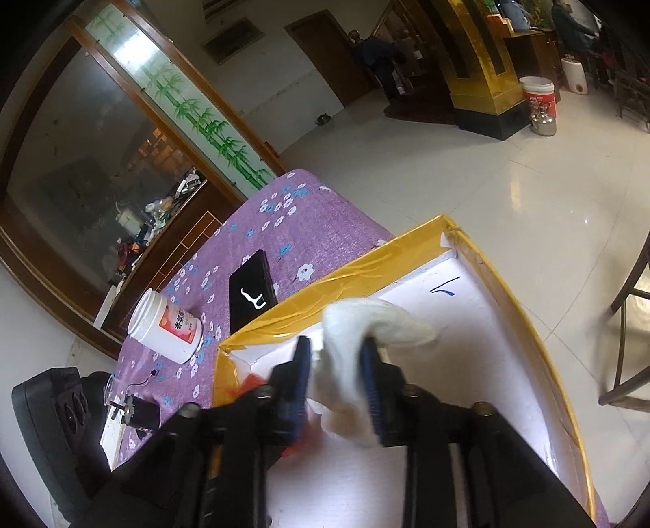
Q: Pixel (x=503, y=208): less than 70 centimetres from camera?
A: No
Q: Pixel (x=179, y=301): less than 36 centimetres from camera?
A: No
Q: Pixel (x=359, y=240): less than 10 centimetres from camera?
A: No
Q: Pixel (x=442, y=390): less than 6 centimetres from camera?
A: No
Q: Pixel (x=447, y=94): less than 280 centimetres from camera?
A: Yes
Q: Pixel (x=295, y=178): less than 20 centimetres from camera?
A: No
